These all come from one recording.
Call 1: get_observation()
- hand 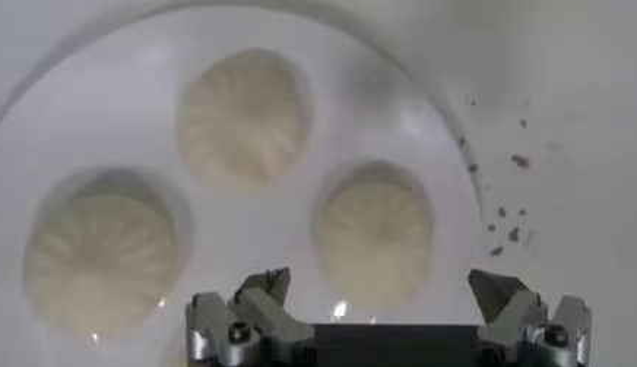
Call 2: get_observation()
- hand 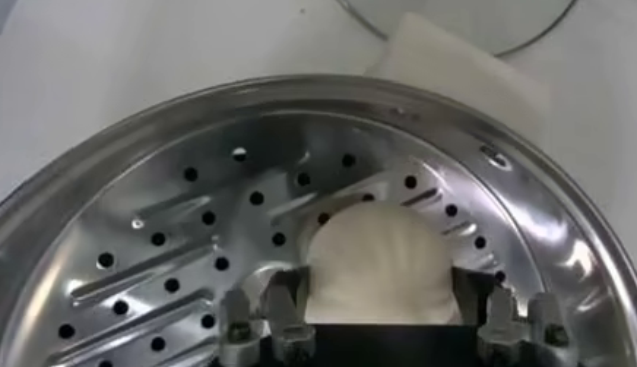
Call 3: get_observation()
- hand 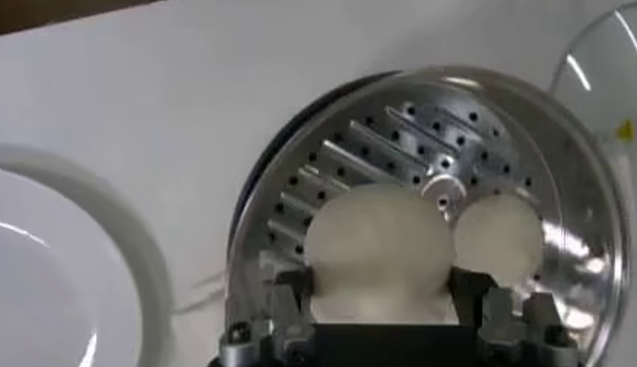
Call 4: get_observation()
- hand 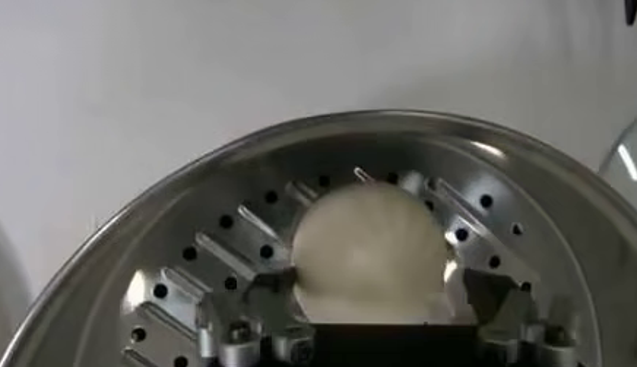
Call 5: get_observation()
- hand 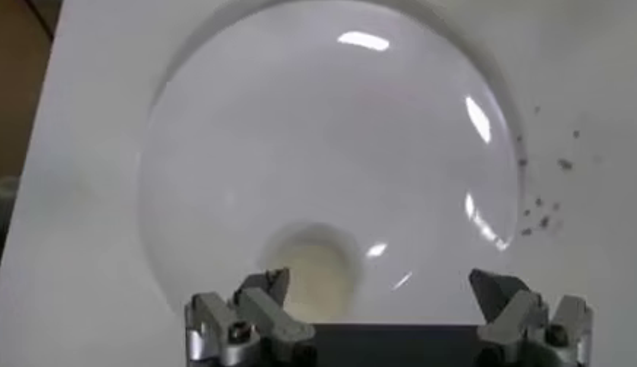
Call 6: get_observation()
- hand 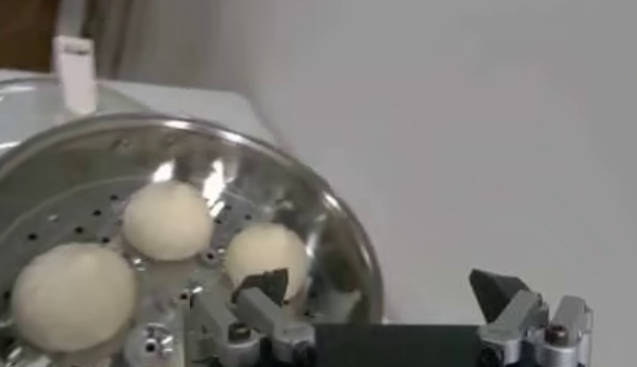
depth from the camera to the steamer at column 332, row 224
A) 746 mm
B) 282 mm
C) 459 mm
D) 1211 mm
C
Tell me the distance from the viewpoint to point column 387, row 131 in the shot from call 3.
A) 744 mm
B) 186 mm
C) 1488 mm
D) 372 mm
D
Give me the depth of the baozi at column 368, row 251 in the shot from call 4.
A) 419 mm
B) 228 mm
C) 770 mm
B
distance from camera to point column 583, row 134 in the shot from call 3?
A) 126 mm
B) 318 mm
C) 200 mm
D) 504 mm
B
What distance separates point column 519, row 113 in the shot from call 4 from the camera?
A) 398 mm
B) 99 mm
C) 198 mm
A
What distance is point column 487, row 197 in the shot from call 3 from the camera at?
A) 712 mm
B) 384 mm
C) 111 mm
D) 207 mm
B
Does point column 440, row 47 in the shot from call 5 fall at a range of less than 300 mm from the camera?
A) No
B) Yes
A
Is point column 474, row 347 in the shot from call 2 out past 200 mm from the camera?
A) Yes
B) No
B
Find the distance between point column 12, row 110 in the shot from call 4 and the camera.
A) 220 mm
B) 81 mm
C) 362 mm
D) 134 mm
C
